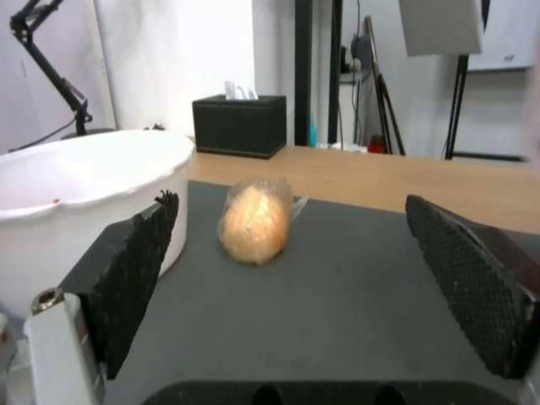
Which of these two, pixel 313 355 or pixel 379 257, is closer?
pixel 313 355

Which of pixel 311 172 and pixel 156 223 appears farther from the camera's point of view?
pixel 311 172

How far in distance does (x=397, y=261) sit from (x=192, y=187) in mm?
356

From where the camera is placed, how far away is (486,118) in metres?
2.351

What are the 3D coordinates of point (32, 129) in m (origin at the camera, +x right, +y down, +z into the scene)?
(-0.965, -0.214, 1.100)

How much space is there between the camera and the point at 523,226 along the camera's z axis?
354mm

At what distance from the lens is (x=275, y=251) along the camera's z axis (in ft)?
1.026

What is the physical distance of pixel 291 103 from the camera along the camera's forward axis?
0.960m

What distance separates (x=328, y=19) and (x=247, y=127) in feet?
2.846

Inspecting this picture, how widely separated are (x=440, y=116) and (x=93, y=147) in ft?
9.259

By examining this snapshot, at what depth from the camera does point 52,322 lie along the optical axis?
6.2 cm

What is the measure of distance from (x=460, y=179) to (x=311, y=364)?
1.421ft

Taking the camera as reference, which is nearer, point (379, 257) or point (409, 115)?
point (379, 257)

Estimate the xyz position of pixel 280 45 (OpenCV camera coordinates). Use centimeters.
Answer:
(2.6, -35.7, 84.5)

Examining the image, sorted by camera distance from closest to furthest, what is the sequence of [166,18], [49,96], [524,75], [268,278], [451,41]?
1. [268,278]
2. [166,18]
3. [49,96]
4. [451,41]
5. [524,75]

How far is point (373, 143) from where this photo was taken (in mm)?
2658

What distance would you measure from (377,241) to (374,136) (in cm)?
254.7

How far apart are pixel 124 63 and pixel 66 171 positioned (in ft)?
2.027

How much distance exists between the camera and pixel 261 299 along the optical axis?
0.897 feet

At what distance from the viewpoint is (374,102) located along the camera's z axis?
2.595 metres

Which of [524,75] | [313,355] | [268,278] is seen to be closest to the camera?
[313,355]

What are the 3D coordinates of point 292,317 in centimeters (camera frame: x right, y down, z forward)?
(1.9, 8.1, 25.3)

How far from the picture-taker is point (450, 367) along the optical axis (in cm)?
20.7
